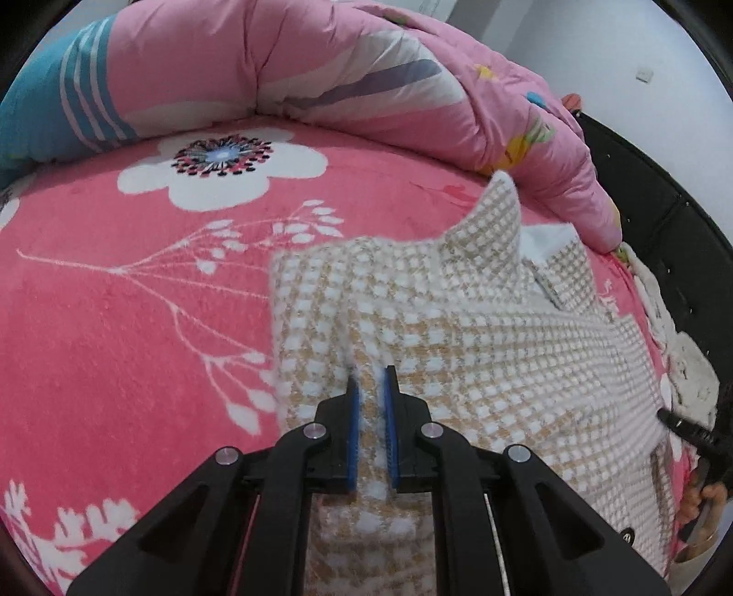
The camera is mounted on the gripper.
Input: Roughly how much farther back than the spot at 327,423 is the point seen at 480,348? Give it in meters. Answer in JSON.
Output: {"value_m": 0.053}
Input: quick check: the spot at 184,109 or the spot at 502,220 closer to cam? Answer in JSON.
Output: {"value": "spot at 502,220"}
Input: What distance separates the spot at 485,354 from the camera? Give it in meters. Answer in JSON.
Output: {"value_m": 0.127}
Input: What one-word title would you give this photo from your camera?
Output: Bedroom
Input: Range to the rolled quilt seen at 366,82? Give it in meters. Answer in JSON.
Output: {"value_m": 0.226}
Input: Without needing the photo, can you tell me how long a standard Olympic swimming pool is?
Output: An Olympic swimming pool is 50 metres long.
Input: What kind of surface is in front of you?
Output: It's a bed covered with a pink sheet that has a white floral pattern.
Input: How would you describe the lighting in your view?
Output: Soft and fairly even
